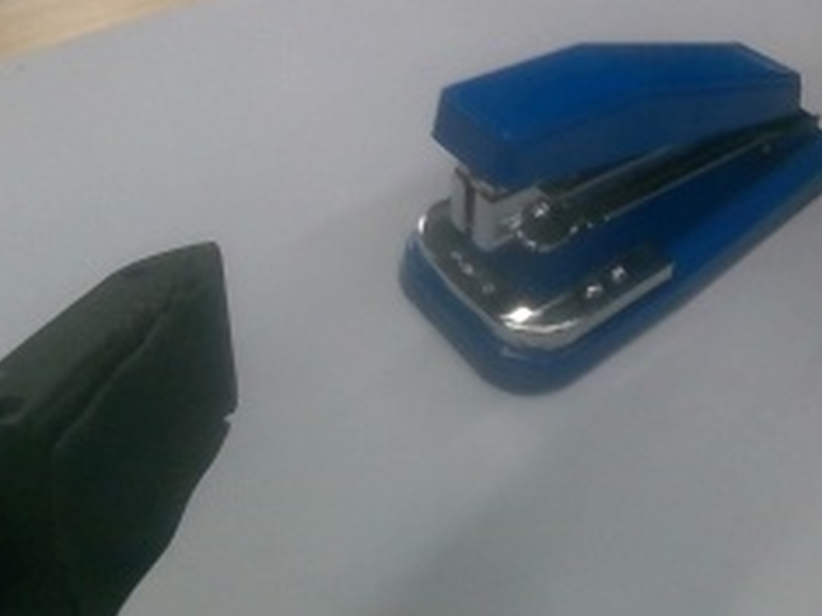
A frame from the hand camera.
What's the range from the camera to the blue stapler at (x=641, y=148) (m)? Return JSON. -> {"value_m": 0.178}
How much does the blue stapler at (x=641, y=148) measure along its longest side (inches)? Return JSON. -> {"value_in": 4.5}
